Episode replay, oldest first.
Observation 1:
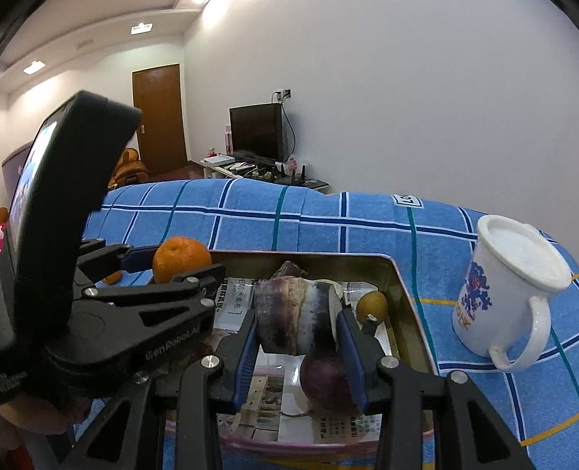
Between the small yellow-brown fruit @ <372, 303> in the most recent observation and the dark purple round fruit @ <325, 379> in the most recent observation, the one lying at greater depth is the small yellow-brown fruit.
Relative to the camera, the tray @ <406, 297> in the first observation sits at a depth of 5.8 inches.
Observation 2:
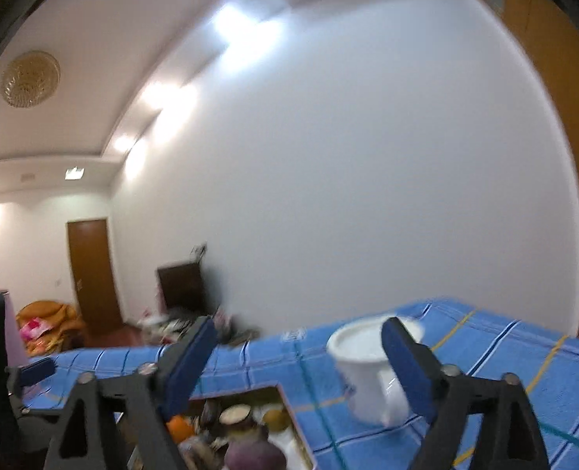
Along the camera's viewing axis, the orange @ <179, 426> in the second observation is 6.4 inches out.
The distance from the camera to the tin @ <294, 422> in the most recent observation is 6.2 inches.
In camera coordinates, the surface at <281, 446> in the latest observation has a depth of 6.7 inches.
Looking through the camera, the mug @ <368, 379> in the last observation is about 6.9 inches away.
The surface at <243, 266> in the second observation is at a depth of 62.4 inches.
